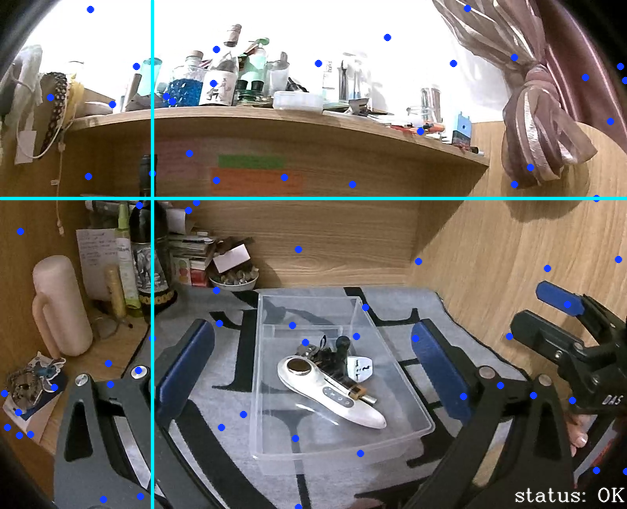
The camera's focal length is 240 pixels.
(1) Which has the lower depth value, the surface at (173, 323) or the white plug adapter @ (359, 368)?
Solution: The white plug adapter @ (359, 368).
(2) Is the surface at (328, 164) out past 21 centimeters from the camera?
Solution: Yes.
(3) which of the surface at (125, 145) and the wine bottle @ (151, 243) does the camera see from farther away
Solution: The surface at (125, 145).
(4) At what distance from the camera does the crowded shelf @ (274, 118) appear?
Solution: 27.0 centimeters.
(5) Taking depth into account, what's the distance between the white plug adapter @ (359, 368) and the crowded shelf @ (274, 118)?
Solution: 33.8 centimeters.
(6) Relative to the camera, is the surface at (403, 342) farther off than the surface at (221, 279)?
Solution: No.
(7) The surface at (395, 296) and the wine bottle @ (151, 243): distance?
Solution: 50.1 centimeters.
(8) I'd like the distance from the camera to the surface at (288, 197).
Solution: 51.7 centimeters.
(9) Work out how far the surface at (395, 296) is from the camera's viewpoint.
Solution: 52.6 centimeters.
